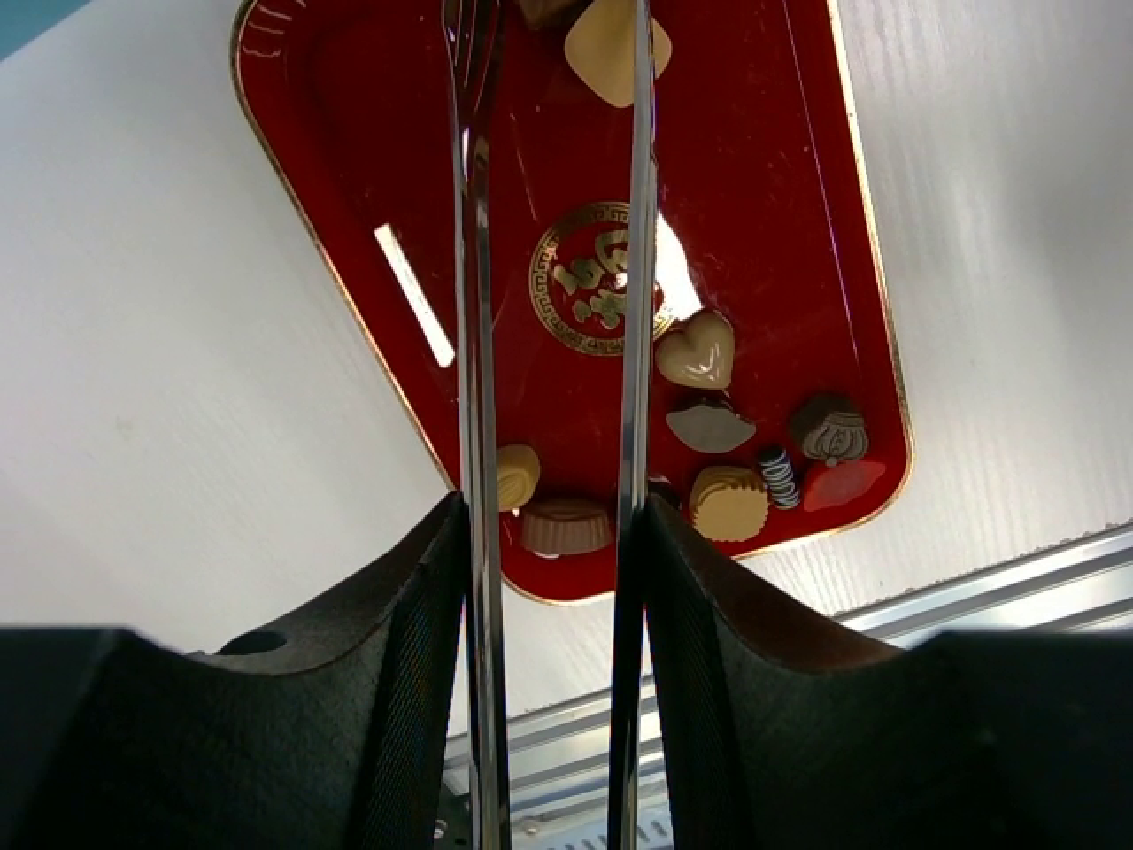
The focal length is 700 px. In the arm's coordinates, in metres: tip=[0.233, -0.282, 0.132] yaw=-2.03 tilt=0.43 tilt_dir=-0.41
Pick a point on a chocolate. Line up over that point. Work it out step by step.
Chocolate: pixel (827, 425)
Where the gripper would land: (562, 337)
Error right in the image ≈ 0.097 m
Error up in the image ≈ -0.028 m
Image right, in the arm's axes = (cos(yaw), sin(yaw)) = (cos(-2.03), sin(-2.03)) = (-0.443, -0.896)
Image up, in the arm's axes = (-sin(yaw), cos(yaw)) = (0.896, -0.443)
Move = error right × image right + error up × image up = 0.097 × (-0.443, -0.896) + (-0.028) × (0.896, -0.443) = (-0.068, -0.075) m
Target = tip + move = (0.233, -0.282) + (-0.068, -0.075) = (0.165, -0.357) m
Length of the move = √((-0.068)² + (-0.075)²) = 0.101 m
Lined up before the move (within 0.02 m)? 0.101 ≥ 0.02, so no
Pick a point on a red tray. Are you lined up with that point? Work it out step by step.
Red tray: pixel (340, 78)
Where the gripper would land: (562, 337)
Error right in the image ≈ -0.070 m
Error up in the image ≈ 0.086 m
Image right, in the arm's axes = (cos(yaw), sin(yaw)) = (cos(-2.03), sin(-2.03)) = (-0.443, -0.896)
Image up, in the arm's axes = (-sin(yaw), cos(yaw)) = (0.896, -0.443)
Move = error right × image right + error up × image up = -0.070 × (-0.443, -0.896) + 0.086 × (0.896, -0.443) = (0.108, 0.025) m
Target = tip + move = (0.233, -0.282) + (0.108, 0.025) = (0.341, -0.257) m
Length of the move = √(0.108² + 0.025²) = 0.111 m
Lined up (within 0.02 m)? 0.111 ≥ 0.02, so no
